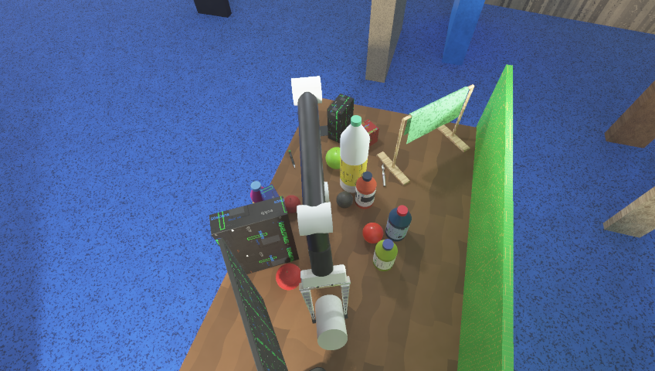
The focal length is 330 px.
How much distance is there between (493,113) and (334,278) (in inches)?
30.88

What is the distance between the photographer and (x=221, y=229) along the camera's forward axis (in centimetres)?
77.4

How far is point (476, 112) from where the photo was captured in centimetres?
234.6

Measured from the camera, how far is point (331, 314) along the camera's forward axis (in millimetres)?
826

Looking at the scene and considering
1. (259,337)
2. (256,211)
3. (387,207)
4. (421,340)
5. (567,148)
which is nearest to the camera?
(259,337)

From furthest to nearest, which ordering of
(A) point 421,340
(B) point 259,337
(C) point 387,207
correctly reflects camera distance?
(C) point 387,207
(A) point 421,340
(B) point 259,337

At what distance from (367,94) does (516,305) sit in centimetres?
165.1

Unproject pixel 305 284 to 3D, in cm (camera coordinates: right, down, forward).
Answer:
(-5.1, 23.1, 77.2)

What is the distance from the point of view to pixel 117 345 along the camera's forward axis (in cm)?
155.1

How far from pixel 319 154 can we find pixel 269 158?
1.46m

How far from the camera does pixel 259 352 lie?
0.46m

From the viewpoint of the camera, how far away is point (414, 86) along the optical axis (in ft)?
8.27

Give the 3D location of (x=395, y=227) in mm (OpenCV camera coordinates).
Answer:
(200, 125, 985)

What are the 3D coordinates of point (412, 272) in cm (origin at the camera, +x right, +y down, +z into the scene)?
(25.4, 26.1, 99.6)

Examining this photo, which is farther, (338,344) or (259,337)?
(338,344)

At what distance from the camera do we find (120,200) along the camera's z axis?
200.7cm

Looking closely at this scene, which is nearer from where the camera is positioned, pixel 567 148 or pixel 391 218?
pixel 391 218

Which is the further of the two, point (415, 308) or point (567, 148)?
point (567, 148)

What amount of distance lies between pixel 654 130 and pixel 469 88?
69.84 inches

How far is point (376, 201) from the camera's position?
44.86 inches

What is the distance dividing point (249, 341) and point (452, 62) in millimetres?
2720

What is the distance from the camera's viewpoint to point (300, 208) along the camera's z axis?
0.69 meters

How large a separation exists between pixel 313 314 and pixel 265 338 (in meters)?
0.26
